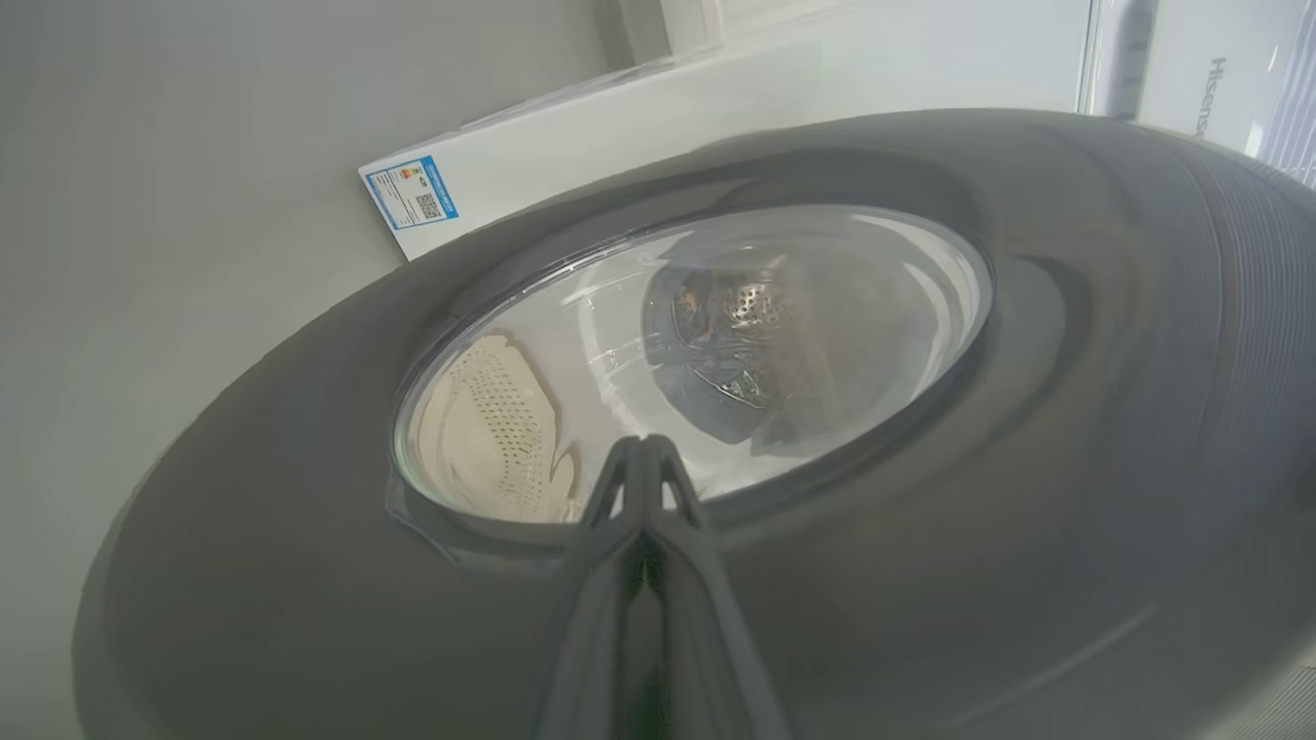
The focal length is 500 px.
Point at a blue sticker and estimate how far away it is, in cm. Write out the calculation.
Position in the image: (408, 192)
Endpoints: (401, 163), (418, 225)
Span in the image = √((418 - 401)² + (225 - 163)²) = 64 px
True span ≈ 6.9 cm
Depth = focal length × true span / span in the image = 500 × 6.9 / 64 = 53.9 cm
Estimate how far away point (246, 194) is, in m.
0.487
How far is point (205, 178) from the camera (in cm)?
45.5
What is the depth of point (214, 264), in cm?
45.9
